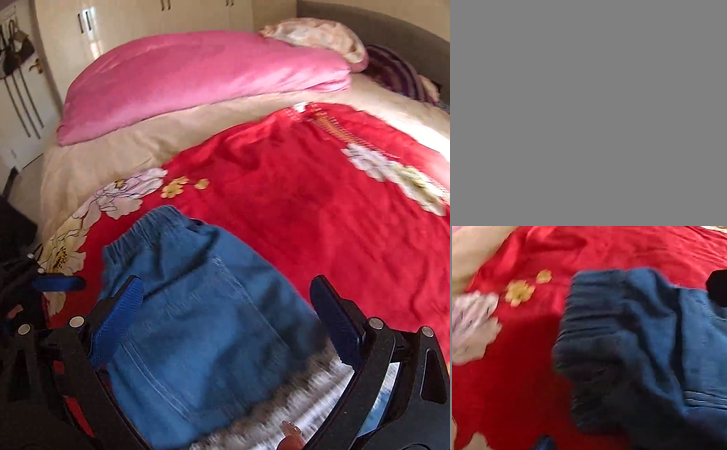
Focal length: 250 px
Please report the distance between the lens and the pants at column 685, row 362. Roughly is fine.
0.12 meters
Can you see whether the elastic waistband at column 594, row 329 or the spot at pixel column 720, row 311 is farther from the camera?
The spot at pixel column 720, row 311
the spot at pixel column 615, row 278 vs the spot at pixel column 615, row 350, which is further away
The spot at pixel column 615, row 278
Which is further off, the spot at pixel column 520, row 342 or the spot at pixel column 622, row 281?
The spot at pixel column 520, row 342
What's the as-the-crow-flies distance from the elastic waistband at column 594, row 329 to the pants at column 685, row 362? Roughly is fine.
0.05 meters
Determine the distance from the spot at pixel column 615, row 350 to the spot at pixel column 622, row 281. Roughly is fine.
0.05 meters
